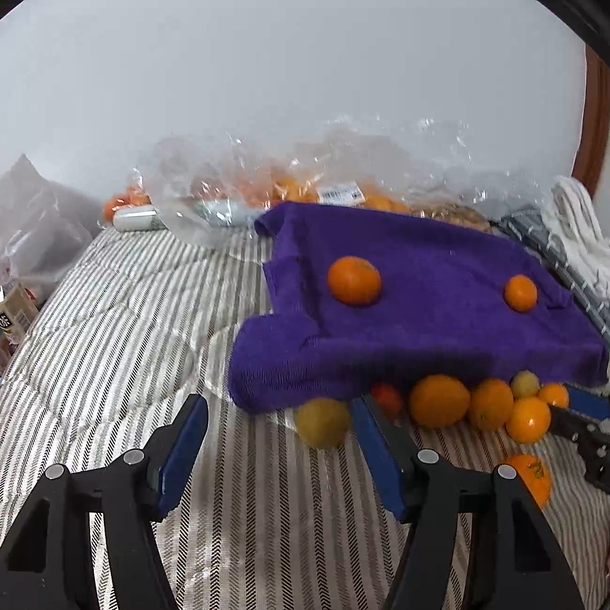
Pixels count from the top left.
Query: The larger orange at (354, 280) is how far from the camera? Use a full sentence.
Result: The larger orange at (354, 280) sits 20.0cm from the camera.
Query: Set the gripper width for the larger orange at (354, 280): how wide is it? Use a full sentence.
Result: The estimated width of the larger orange at (354, 280) is 4.2cm.
Query: Estimate the camera's range to the purple cloth. Use a full sentence.
Result: The distance between the lens and the purple cloth is 21.9cm.
